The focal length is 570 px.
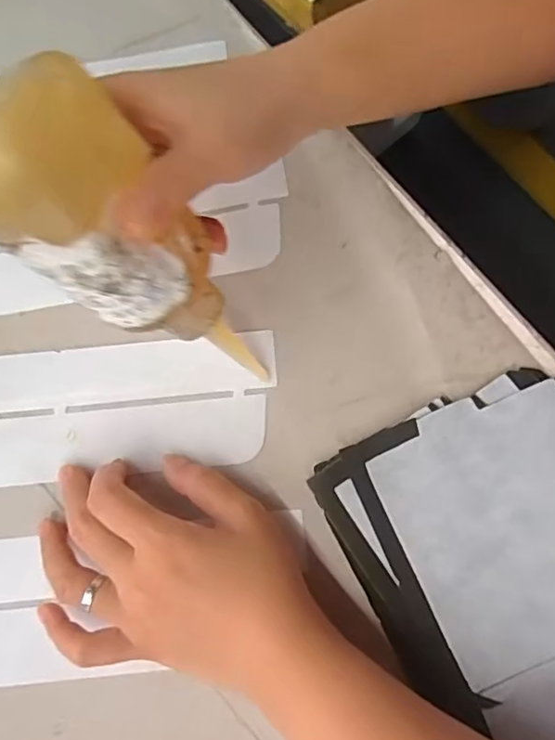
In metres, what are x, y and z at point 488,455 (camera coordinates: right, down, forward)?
(0.106, 0.043, 0.272)

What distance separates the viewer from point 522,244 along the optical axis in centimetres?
123.6

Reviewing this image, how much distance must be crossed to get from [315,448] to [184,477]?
0.067m

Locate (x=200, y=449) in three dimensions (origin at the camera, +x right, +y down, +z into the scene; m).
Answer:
(-0.037, 0.043, 0.302)

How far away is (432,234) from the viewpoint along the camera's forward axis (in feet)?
1.001

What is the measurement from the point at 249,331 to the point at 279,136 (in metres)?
0.100

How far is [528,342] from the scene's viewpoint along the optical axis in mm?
289

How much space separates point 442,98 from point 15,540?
1.033ft

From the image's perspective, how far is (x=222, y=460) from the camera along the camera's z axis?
0.983ft

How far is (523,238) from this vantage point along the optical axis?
122.8 cm

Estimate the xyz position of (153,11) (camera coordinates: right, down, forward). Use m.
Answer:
(-0.073, -0.222, 0.369)

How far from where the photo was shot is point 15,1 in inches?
14.69

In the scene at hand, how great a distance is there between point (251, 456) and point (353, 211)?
0.144 metres

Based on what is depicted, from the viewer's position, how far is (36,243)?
0.195m

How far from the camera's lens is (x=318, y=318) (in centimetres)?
30.7

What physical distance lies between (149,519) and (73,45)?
31.2cm

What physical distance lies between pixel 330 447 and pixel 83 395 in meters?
0.135

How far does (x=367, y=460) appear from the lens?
282 millimetres
